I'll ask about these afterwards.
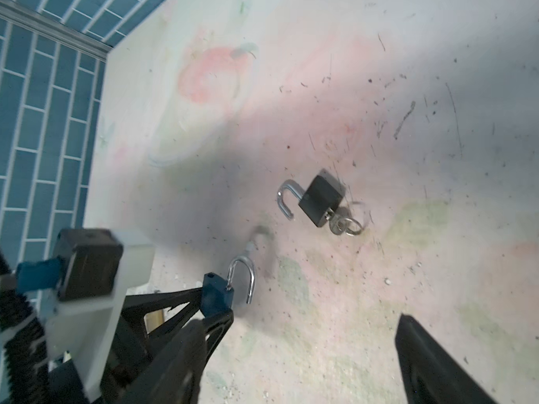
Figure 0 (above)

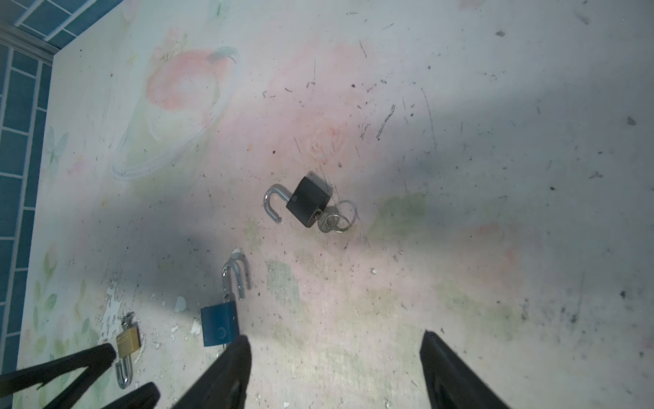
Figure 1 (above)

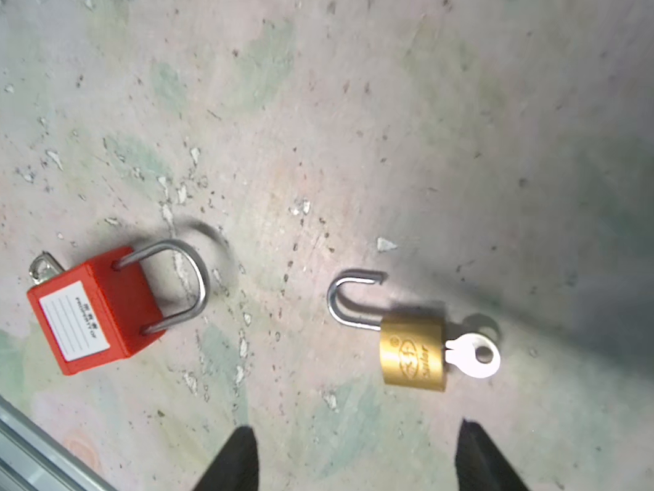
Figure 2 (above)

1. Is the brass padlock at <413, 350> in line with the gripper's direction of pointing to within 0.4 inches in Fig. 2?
nope
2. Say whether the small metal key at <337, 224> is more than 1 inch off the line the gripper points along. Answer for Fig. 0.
yep
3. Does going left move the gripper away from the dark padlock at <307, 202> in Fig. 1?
nope
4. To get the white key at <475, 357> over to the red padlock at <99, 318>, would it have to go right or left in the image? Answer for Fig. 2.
left
